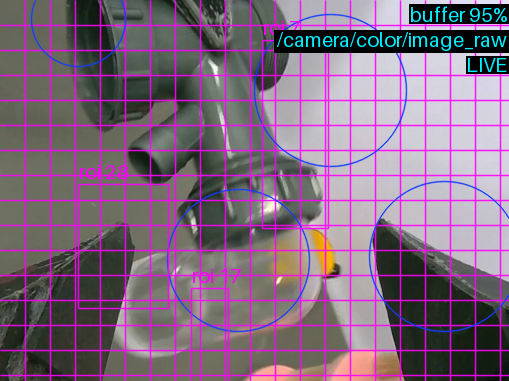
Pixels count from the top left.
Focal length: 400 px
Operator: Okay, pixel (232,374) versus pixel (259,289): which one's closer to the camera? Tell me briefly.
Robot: Closer: pixel (259,289)
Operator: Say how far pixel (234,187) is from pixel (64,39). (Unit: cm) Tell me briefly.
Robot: approx 63.8 cm
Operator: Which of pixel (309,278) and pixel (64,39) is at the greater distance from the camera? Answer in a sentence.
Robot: Pixel (64,39), it's more distant.
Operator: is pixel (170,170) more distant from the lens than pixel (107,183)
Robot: No
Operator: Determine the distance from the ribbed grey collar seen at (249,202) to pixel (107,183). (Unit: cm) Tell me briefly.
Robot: Close to 48.6 cm.
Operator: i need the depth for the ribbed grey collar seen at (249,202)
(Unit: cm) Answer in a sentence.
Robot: It's 16.6 cm away.
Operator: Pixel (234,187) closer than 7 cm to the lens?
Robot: No
